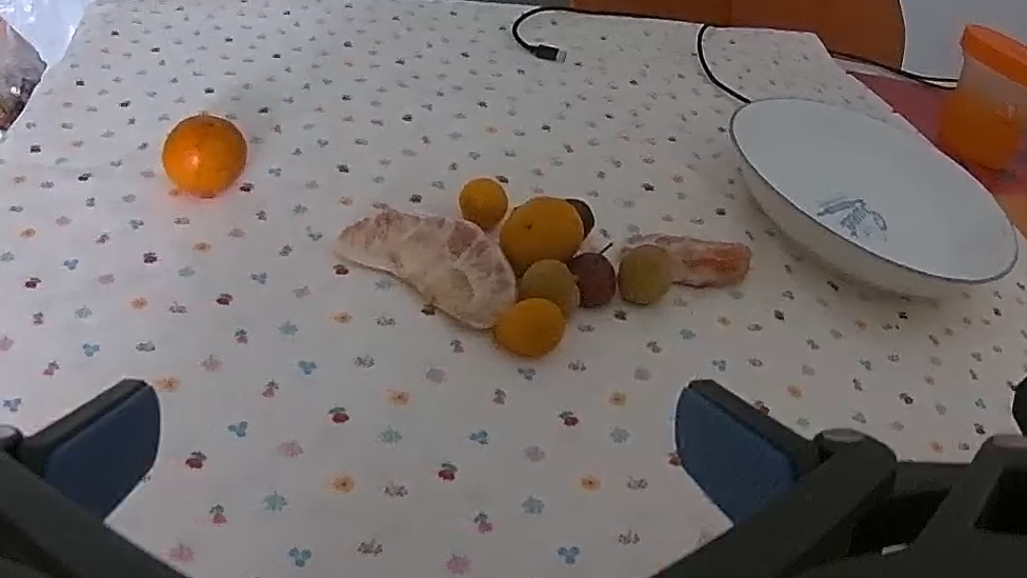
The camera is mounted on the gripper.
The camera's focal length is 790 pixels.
Question: Is the orange-lidded jar to the right of the orange at pixel (205, 151) or to the left of it, in the image?
Answer: right

Question: Considering the location of the white bowl at pixel (848, 184), what displacement along the camera's left/right, up/down and forward/back would the orange at pixel (205, 151) need to reach it? [millimetres] A rough figure will do. Positive means right and down and forward.
Answer: +396, +13, +102

Question: Is the measured width of the orange at pixel (205, 151) below 30 mm? (Y/N)
Answer: N.

Question: is the orange-lidded jar closer to the camera than the orange at pixel (205, 151) or farther? one word please
Answer: farther

